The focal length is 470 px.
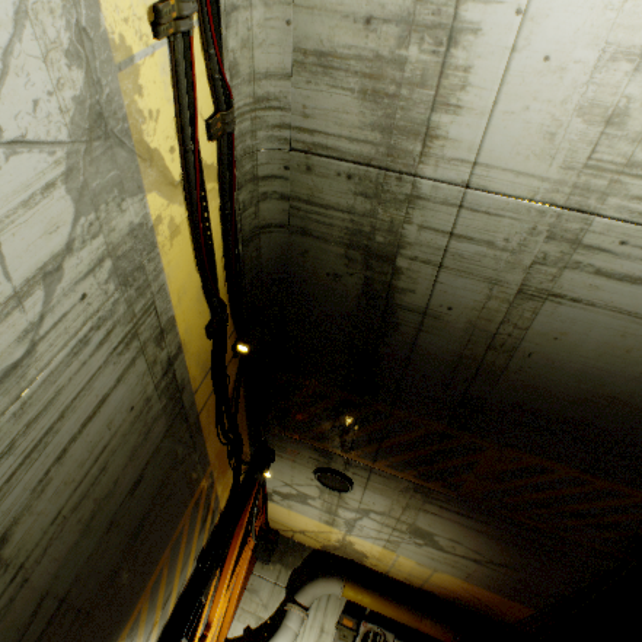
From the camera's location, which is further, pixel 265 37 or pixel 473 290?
pixel 473 290

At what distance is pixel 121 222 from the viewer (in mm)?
2993

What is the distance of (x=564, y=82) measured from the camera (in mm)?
3451

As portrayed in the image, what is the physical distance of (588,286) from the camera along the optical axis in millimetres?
4662

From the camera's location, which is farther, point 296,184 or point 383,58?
point 296,184

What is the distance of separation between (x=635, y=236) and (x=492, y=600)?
10.4 m

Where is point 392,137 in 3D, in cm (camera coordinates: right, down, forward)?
(64, -168, 416)

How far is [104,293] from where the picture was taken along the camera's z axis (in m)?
3.05

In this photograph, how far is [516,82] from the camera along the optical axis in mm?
3542

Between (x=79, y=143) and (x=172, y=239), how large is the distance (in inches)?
51.5

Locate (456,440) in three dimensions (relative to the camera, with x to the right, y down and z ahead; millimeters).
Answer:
(2019, 1769, 7338)

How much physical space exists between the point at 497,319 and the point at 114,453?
13.5 feet

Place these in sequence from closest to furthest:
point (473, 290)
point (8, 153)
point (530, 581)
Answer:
point (8, 153) → point (473, 290) → point (530, 581)

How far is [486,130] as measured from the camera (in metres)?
3.87

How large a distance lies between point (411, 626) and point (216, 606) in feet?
16.8

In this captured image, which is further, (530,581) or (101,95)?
(530,581)

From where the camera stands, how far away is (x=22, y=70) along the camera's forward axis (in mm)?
1967

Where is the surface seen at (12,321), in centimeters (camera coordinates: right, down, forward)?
(-164, -1, 238)

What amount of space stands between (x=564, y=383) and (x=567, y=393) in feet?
0.63

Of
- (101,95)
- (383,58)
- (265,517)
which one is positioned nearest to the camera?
(101,95)

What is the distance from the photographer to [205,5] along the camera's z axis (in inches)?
119

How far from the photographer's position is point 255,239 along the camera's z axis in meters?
5.35

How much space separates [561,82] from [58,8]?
336 centimetres
